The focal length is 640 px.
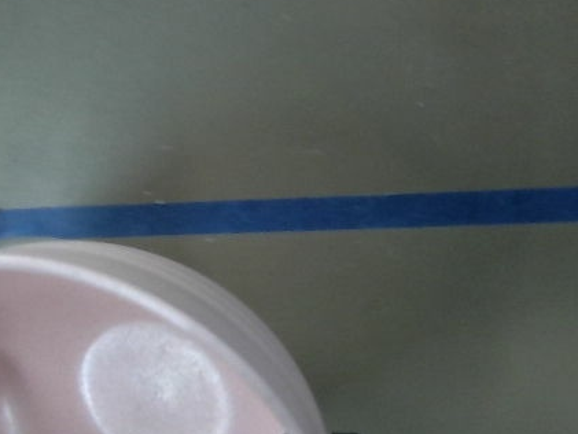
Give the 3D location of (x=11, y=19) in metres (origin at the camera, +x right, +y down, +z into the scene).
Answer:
(-0.074, -0.053, 0.171)

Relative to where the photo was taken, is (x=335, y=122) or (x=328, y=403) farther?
(x=328, y=403)

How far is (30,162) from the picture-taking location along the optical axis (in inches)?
7.19

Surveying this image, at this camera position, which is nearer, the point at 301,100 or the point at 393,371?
the point at 301,100

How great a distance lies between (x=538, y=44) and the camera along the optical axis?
6.38 inches

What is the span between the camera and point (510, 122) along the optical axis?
0.552ft

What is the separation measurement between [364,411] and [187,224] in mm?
80

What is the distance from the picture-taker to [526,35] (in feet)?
0.531

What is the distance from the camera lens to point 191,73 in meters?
0.171

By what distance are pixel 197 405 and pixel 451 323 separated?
3.11 inches

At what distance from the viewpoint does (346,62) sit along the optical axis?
0.549ft

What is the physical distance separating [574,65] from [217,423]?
0.138 meters

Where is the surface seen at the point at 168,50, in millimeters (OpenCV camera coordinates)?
(-32, -44, 170)

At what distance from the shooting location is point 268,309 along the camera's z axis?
0.623 feet

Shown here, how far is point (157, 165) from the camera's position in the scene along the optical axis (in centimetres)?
18.0

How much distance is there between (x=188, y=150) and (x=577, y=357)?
5.01 inches

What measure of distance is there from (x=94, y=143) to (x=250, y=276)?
0.192ft

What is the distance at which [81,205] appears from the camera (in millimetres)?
185

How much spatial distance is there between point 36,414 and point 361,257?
111 millimetres

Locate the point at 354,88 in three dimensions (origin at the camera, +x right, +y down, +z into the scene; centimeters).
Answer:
(1.7, -3.4, 16.9)
